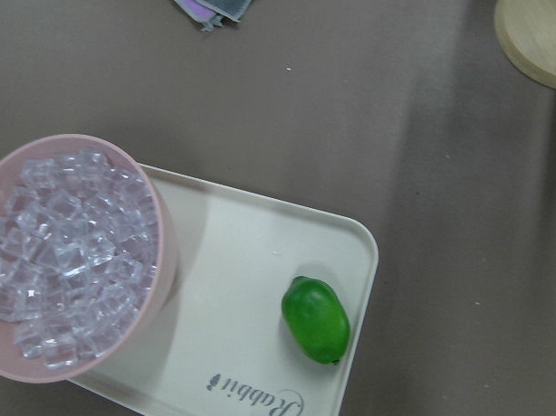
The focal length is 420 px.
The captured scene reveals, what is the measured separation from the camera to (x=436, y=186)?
37.8 centimetres

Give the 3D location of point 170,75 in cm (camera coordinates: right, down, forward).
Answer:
(-12.0, -14.9, 46.8)

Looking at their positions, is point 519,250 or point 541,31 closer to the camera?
point 519,250

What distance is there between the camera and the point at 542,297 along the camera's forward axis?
13.37 inches

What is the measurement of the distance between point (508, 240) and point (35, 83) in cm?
54.4

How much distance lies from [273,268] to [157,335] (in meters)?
0.129

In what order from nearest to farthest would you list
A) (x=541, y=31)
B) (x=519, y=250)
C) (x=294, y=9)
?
(x=519, y=250) → (x=541, y=31) → (x=294, y=9)

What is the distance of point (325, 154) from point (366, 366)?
0.197 meters

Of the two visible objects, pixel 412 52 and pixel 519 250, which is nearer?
pixel 519 250

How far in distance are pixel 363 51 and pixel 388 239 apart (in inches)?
7.63

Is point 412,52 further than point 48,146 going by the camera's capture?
Yes

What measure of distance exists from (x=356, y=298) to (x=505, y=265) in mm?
127

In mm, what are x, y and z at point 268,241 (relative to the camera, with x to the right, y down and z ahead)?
(-9, 31, 399)

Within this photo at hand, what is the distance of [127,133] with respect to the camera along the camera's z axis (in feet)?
1.522

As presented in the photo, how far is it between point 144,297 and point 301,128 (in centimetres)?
21.6

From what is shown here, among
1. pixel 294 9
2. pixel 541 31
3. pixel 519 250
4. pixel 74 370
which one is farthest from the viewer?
pixel 294 9

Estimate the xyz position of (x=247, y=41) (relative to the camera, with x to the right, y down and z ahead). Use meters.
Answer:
(-0.033, -0.183, 0.456)

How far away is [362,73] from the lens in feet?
1.373

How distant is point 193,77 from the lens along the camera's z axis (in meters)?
0.461

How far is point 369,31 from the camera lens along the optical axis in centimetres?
42.7

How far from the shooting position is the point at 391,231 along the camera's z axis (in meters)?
0.377

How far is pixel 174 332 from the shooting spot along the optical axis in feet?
1.307

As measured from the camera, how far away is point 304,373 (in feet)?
1.196
